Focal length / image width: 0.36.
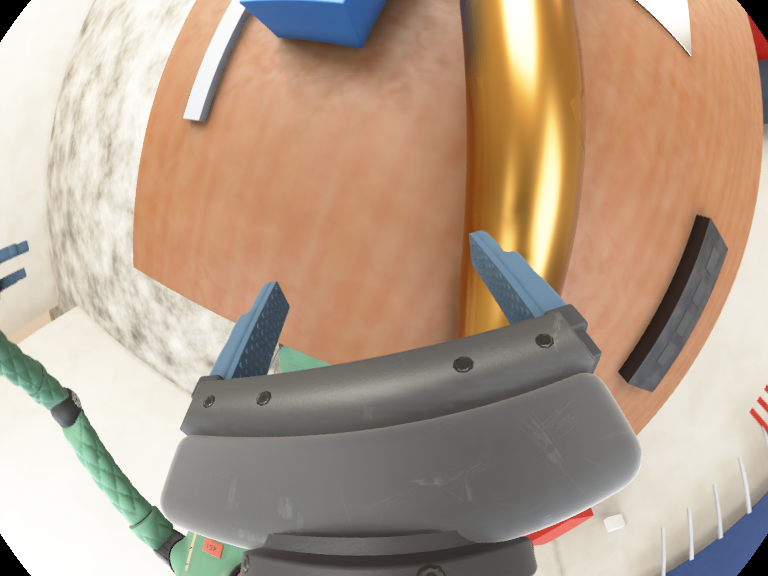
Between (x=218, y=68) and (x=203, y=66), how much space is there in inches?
1.24

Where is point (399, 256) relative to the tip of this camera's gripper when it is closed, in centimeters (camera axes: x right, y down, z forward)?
(2.6, -3.2, 20.4)

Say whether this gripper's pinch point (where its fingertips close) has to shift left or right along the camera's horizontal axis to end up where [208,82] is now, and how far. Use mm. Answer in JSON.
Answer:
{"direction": "left", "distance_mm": 250}

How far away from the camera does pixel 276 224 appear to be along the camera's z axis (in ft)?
1.16

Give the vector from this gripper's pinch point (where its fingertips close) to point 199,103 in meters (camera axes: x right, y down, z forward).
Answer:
(-0.266, -0.263, 0.123)

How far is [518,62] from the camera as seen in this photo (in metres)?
0.13

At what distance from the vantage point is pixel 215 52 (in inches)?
9.57

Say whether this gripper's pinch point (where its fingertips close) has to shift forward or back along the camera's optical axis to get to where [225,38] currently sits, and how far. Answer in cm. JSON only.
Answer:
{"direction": "forward", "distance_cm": 8.2}

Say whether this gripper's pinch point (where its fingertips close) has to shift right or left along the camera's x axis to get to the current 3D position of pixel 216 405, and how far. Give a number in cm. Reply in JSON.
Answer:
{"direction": "left", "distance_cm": 4.1}

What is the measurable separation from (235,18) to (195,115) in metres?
0.17

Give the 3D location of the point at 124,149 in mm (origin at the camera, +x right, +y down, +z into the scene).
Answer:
(-1814, -968, 1124)

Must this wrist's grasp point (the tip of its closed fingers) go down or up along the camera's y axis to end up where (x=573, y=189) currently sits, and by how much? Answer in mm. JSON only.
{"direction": "up", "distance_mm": 67}

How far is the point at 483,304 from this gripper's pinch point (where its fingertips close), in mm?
128

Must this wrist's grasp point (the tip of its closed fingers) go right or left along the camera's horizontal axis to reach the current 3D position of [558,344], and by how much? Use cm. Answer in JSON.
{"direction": "right", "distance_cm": 4.7}

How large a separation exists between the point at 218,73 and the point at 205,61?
3.7 cm

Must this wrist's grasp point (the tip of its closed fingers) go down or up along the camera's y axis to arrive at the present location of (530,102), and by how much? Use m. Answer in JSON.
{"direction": "up", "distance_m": 0.121}

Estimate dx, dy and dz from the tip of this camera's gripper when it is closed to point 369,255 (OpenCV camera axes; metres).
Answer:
(-0.013, -0.034, 0.207)

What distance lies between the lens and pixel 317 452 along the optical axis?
4.7cm

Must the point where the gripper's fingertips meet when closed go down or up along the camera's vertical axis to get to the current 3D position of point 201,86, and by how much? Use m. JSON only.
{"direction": "up", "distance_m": 0.289}

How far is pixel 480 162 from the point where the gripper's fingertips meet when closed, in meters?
0.13
